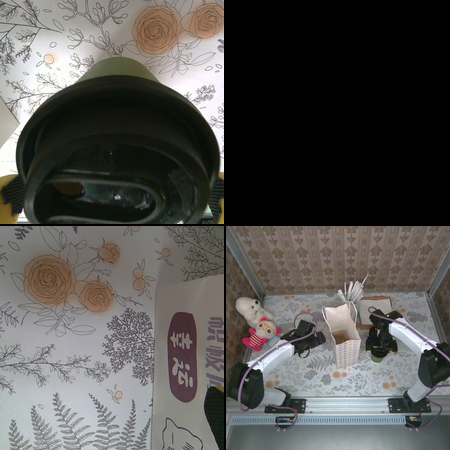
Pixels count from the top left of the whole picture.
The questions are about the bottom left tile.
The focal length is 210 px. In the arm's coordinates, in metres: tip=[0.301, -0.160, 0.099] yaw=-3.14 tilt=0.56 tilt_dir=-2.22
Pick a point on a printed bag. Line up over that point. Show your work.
Printed bag: at (210, 352)
Where the gripper would land: (63, 360)
Offset right in the image: about 0.085 m
Offset up in the image: about 0.011 m
Image right, in the arm's axes = (cos(yaw), sin(yaw)) = (cos(-3.14), sin(-3.14)) = (-1.000, -0.002)
Image up, in the arm's axes = (-sin(yaw), cos(yaw)) = (0.002, -1.000)
Move = offset right * image right + offset up * image up = 0.085 * (-1.000, -0.002) + 0.011 * (0.002, -1.000) = (-0.085, -0.011) m
New position = tip + move = (0.301, -0.160) + (-0.085, -0.011) = (0.216, -0.171) m
Length of the move = sqrt((-0.085)^2 + (-0.011)^2) = 0.086 m
Lined up to begin with (within 0.02 m)? 0.086 >= 0.02, so no
